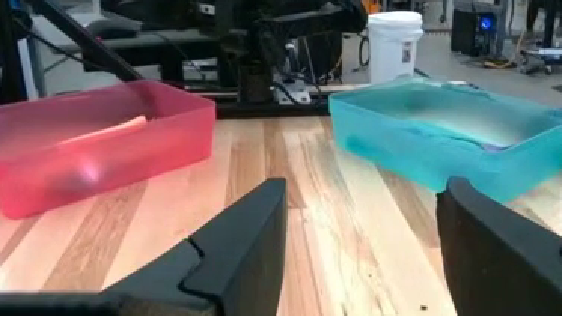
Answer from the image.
- Compare the depth of the spot at [510, 15] and the spot at [17, 149]. Which is farther?
A: the spot at [17, 149]
B: the spot at [510, 15]
- B
- Tell me by how much the spot at [552, 17] is farther from the camera than the spot at [68, 246].
A: 617 centimetres
B: 202 centimetres
C: 426 centimetres
D: 293 centimetres
- C
- The spot at [199, 285] is how far from the camera?
A: 6 centimetres
B: 14 centimetres
- A
- Which is the far one, the spot at [481, 179] or the spot at [378, 59]?
A: the spot at [481, 179]
B: the spot at [378, 59]
- B
